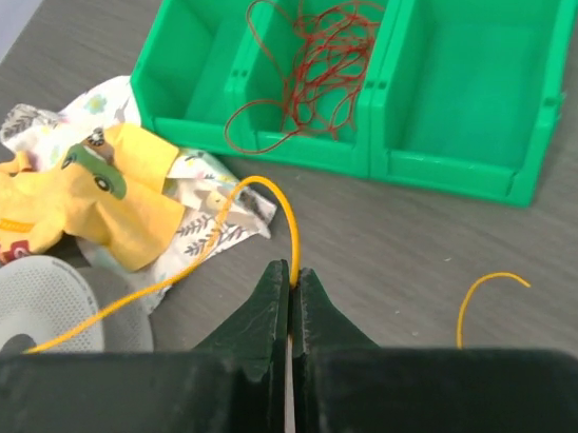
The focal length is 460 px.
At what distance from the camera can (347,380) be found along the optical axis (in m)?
0.034

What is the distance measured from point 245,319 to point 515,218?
1.033ft

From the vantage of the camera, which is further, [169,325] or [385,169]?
[169,325]

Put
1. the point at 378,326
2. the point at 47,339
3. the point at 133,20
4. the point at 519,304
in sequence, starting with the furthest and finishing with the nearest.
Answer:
the point at 133,20
the point at 47,339
the point at 378,326
the point at 519,304

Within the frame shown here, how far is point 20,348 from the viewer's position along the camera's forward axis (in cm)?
42.1

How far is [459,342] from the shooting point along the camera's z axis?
0.340 metres

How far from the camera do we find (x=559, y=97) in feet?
0.949

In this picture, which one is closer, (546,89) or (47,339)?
(546,89)

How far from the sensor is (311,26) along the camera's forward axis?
1.481 feet

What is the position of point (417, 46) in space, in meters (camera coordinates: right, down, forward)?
(0.108, -0.142, 0.379)

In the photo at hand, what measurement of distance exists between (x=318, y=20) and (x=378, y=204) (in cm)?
19.7

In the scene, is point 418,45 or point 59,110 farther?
point 59,110

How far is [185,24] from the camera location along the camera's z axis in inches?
18.81

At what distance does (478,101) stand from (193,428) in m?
0.409

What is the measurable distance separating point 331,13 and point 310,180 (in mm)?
167

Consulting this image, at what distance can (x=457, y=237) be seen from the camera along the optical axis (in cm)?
36.3

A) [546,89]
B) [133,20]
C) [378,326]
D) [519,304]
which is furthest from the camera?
[133,20]

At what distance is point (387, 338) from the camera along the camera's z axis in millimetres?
362

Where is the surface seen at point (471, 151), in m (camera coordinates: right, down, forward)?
(0.153, -0.055, 0.376)

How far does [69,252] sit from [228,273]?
0.685 feet

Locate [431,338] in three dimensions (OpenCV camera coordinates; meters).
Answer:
(0.111, 0.095, 0.348)

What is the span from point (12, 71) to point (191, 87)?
33.4 centimetres

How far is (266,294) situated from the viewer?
0.373 feet
